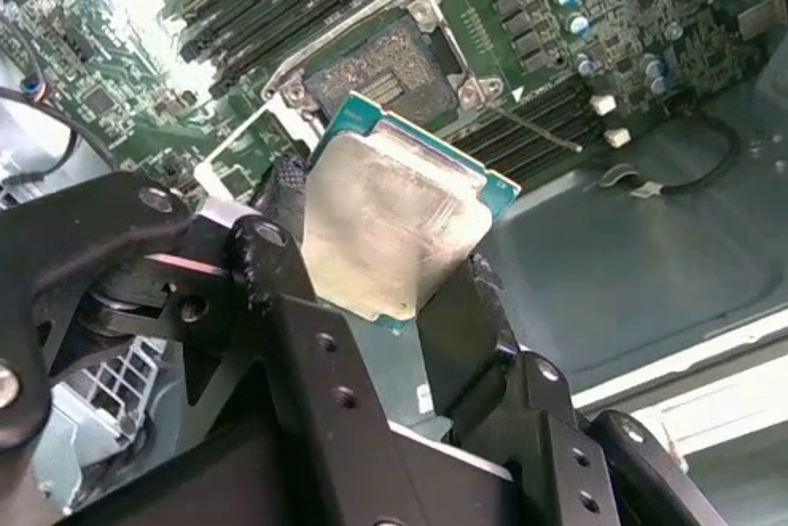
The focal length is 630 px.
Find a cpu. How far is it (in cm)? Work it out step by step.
Position in the image: (392, 227)
Opposite edges: (305, 173), (459, 264)
Size in pixels = √((459 - 305)² + (264 - 173)²) = 179 px
True size ≈ 4.2 cm
Depth = focal length × true size / size in pixels = 630 × 4.2 / 179 = 14.8 cm
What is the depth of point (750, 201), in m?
0.251
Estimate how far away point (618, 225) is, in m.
0.291
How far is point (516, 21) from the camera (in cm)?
28.6
